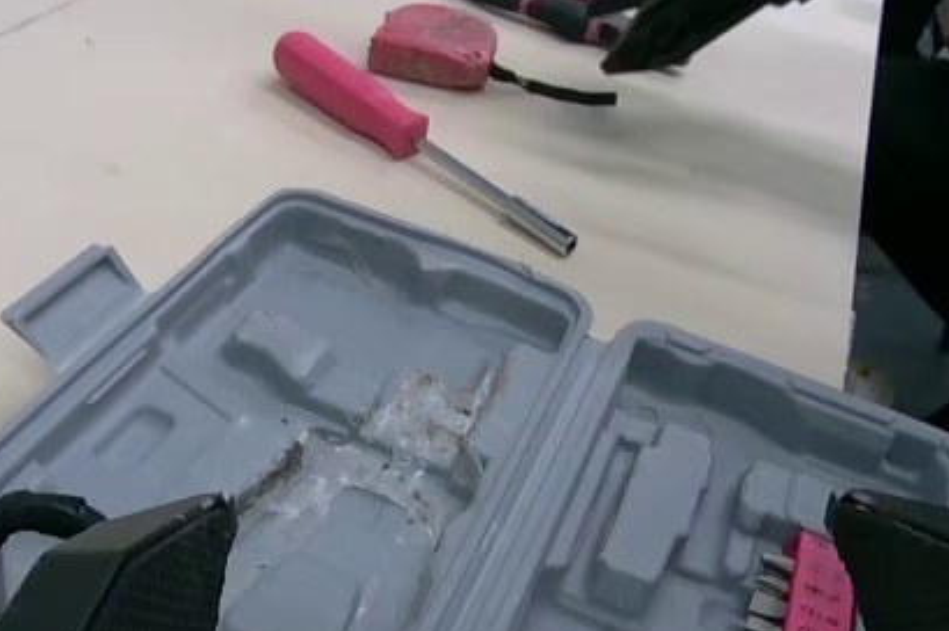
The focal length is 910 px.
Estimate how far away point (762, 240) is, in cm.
39.4
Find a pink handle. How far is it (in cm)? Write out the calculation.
Position in the image: (356, 98)
Edge pixels: (332, 117), (363, 71)
Apparent size = √((363 − 332)² + (117 − 71)²) = 55 px
Physical size ≈ 2.4 cm
Distance from the camera = focal length × physical size / apparent size = 910 × 2.4 / 55 = 39.7 cm
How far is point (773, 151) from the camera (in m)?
0.456
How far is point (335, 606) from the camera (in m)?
0.222
